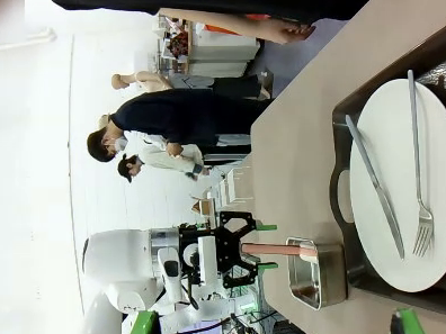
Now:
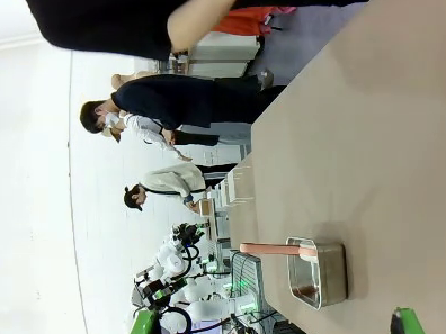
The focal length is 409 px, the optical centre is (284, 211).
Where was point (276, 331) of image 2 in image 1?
[276, 331]
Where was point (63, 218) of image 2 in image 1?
[63, 218]
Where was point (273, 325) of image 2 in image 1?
[273, 325]
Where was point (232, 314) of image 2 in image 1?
[232, 314]
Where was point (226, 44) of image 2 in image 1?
[226, 44]
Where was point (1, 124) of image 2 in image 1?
[1, 124]
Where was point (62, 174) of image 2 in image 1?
[62, 175]
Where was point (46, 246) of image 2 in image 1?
[46, 247]
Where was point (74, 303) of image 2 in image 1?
[75, 303]
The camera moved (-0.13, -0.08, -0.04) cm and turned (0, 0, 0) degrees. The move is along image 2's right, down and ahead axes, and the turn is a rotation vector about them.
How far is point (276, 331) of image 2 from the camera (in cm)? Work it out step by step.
In image 1: (276, 331)
Lens distortion: small
Without the rotation = (276, 331) rotated by (0, 0, 0) degrees = (276, 331)
Disparity in x = 276 - 276 = 0 px, too small to triangulate
Depth: about 224.0 cm
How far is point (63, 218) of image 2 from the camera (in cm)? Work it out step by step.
In image 1: (63, 218)
Lens distortion: too large to triangulate
Depth: about 368.0 cm
